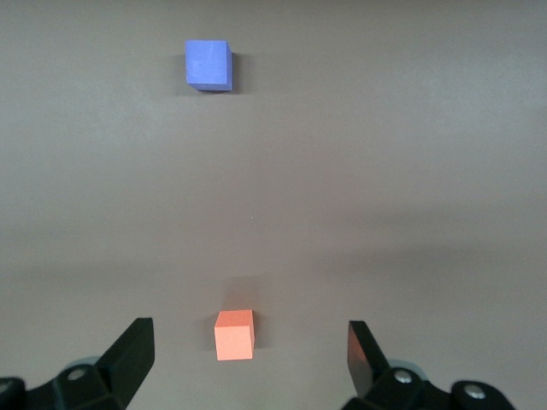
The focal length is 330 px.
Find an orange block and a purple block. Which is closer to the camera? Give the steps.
Orange block: at (235, 336), depth ≈ 55.9 cm
Purple block: at (209, 65), depth ≈ 47.2 cm
Comparison: 47.2 < 55.9
Closer to the camera: purple block
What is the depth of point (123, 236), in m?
0.583
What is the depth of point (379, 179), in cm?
56.8
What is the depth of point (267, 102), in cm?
54.4
